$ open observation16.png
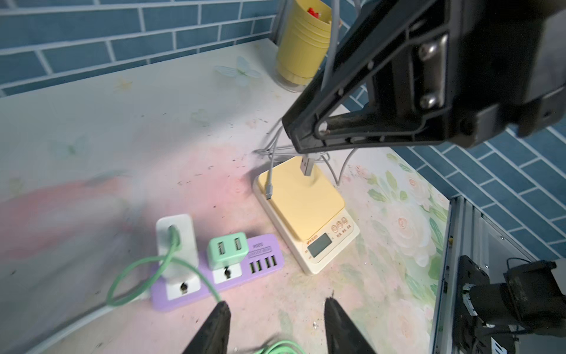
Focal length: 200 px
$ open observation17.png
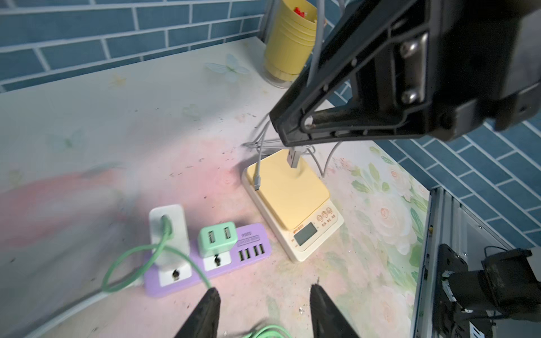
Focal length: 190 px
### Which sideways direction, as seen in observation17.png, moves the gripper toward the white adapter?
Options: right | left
left

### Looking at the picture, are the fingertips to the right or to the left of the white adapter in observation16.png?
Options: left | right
right

